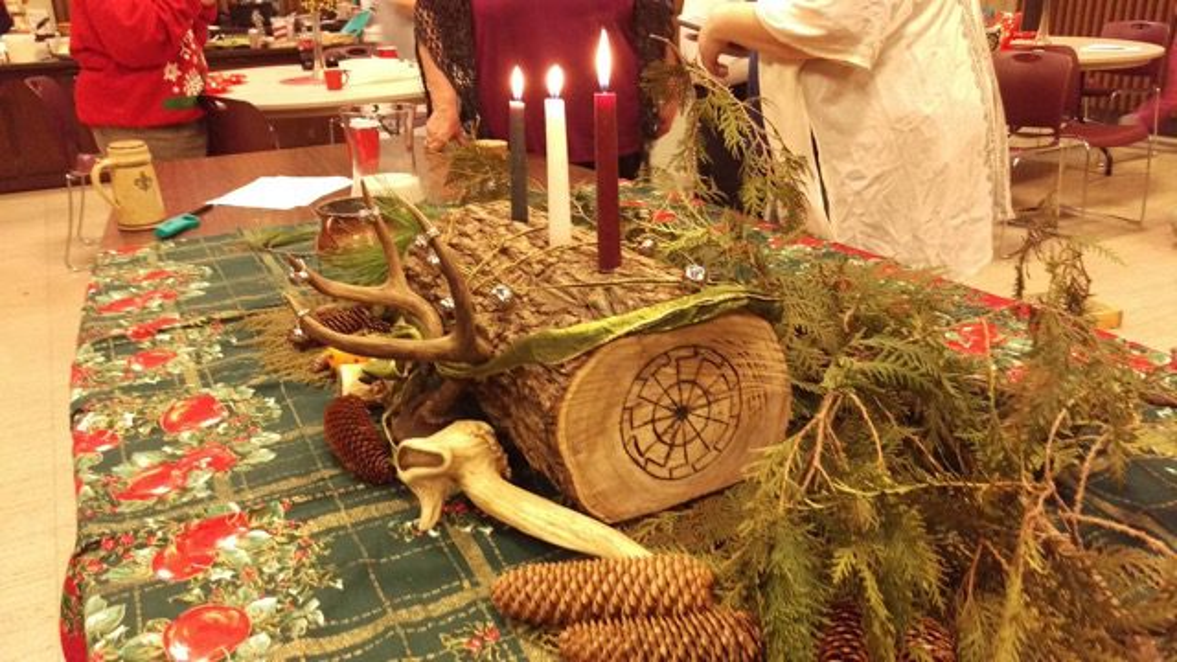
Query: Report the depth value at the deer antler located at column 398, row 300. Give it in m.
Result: 1.269m
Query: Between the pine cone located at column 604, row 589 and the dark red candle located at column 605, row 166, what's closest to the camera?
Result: The pine cone
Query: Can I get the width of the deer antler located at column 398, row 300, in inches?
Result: 5.2in
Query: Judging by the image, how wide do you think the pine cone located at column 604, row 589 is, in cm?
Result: 4.3cm
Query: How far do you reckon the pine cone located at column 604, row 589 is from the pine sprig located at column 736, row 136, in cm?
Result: 51.9cm
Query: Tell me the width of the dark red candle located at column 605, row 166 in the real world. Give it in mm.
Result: 18mm
